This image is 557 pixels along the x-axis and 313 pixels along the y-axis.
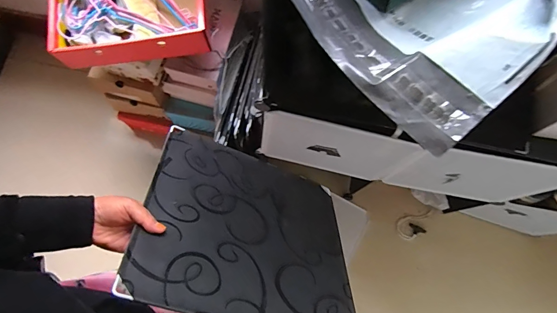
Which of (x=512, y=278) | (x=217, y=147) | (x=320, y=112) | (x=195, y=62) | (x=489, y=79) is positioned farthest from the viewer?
(x=512, y=278)

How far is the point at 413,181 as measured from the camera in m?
0.984

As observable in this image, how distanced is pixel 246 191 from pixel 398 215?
0.986 metres

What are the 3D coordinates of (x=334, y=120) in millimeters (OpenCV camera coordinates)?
(117, -76, 763)

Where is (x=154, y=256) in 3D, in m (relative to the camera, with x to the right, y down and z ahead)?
(-0.157, 0.126, 0.436)

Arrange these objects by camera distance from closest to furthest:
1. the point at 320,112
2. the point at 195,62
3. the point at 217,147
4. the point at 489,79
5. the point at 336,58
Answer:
the point at 489,79 → the point at 336,58 → the point at 217,147 → the point at 320,112 → the point at 195,62

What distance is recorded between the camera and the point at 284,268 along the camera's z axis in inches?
20.94

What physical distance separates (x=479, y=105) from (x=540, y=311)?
1.675 meters

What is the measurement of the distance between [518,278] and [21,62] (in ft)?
7.572

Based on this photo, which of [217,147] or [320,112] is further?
[320,112]

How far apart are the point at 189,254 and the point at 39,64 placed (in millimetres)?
1489

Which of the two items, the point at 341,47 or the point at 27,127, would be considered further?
the point at 27,127

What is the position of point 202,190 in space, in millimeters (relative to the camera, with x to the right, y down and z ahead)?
(-123, 55, 564)

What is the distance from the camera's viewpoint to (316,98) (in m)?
0.740

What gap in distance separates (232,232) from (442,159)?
1.778 feet

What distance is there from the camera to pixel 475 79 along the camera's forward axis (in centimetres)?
29.0

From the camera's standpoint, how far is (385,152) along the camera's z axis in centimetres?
82.5

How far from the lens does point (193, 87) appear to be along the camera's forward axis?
1.167 metres

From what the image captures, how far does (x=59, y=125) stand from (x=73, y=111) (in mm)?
102

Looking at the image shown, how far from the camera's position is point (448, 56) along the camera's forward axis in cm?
30.2

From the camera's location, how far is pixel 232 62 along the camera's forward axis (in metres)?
1.163

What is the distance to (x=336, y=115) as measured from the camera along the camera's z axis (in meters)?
0.756

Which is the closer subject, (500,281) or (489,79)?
(489,79)
